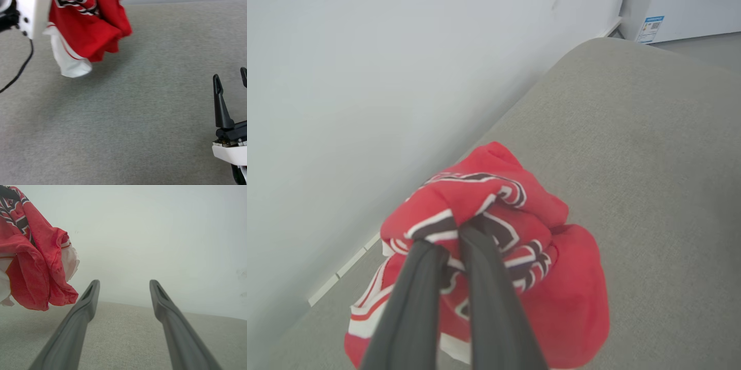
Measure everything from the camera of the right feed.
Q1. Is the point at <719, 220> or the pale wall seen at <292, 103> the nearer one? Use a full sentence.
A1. Looking at the point at <719, 220> and the pale wall seen at <292, 103>, what sits nearer the lens is the pale wall seen at <292, 103>.

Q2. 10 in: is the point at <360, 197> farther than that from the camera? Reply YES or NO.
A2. YES

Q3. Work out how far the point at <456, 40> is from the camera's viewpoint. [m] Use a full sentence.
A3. The point at <456, 40> appears at a camera distance of 0.437 m.

